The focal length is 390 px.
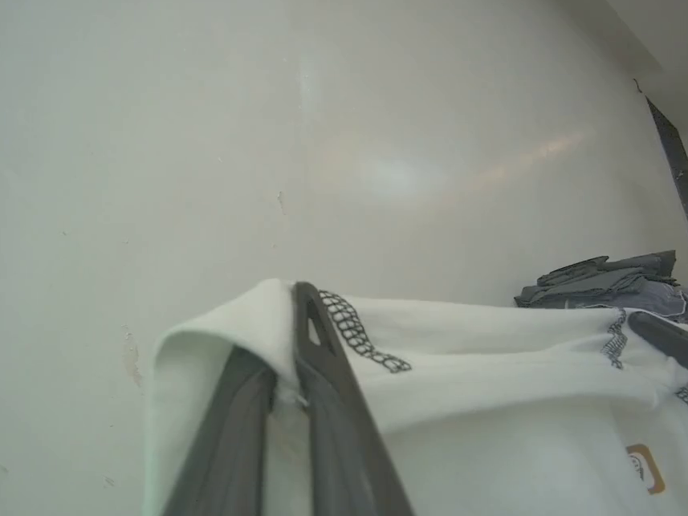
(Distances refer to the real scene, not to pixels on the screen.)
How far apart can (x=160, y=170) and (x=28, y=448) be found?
42.5 cm

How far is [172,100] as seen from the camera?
2.146 ft

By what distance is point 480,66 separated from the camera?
1.37 metres

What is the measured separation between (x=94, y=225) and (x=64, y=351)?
0.18 metres

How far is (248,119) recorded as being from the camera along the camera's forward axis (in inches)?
29.28

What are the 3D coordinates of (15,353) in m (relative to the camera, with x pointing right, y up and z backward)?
(-0.401, -0.117, -0.429)

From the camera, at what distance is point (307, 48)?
899 millimetres

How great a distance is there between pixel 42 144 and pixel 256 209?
1.113 ft

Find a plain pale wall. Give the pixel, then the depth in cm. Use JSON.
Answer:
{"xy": [28, 160], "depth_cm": 49.4}

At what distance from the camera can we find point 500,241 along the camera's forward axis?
1.15m

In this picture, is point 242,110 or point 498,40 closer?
point 242,110

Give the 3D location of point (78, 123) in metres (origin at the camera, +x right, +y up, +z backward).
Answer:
(-0.399, 0.204, -0.547)

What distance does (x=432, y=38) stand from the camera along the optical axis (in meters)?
1.24

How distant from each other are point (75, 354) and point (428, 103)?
41.12 inches

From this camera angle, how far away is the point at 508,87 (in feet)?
4.74

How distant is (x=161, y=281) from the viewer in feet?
1.84

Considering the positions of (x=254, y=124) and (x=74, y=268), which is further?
(x=254, y=124)

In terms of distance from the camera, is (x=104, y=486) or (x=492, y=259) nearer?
(x=104, y=486)
